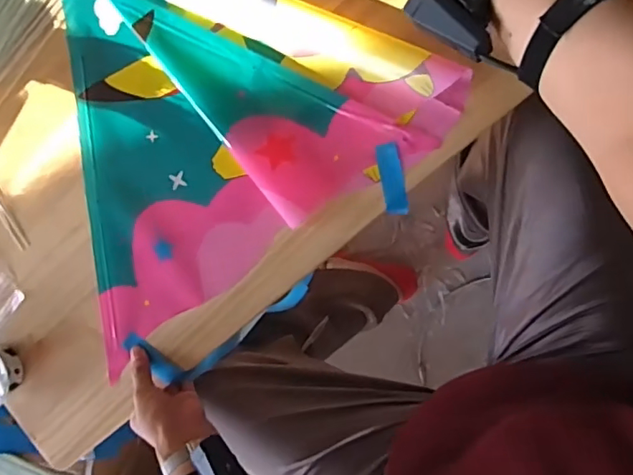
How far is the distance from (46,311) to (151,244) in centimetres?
17.5

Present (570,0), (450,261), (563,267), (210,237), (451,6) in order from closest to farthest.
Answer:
(570,0), (451,6), (563,267), (210,237), (450,261)

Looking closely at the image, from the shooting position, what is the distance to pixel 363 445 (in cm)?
64.0

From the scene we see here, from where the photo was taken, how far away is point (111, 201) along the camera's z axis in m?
0.669

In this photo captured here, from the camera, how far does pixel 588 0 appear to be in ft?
1.070

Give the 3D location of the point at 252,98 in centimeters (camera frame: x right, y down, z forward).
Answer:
(-7.2, -15.8, 62.4)

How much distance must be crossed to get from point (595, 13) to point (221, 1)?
1.367 feet

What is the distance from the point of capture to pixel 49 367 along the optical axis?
0.727 meters

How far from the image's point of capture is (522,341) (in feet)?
1.942

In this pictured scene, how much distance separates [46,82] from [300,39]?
32.6 centimetres

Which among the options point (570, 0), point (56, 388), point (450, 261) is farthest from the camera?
point (450, 261)

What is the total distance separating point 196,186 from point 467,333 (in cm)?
73.9

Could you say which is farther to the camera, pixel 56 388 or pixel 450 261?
pixel 450 261

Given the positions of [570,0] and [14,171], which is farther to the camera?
[14,171]

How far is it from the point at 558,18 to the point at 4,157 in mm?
657

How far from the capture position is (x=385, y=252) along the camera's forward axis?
1142mm

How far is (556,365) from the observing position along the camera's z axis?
540mm

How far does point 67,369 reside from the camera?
72.2 cm

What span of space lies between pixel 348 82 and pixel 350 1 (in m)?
0.084

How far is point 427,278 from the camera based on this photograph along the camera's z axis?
44.93 inches

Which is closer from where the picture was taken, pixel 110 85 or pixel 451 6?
pixel 451 6

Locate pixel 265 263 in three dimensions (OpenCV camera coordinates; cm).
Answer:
(-5.8, 3.0, 63.2)

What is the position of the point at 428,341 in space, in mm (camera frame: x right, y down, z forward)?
(243, 226, 1157)
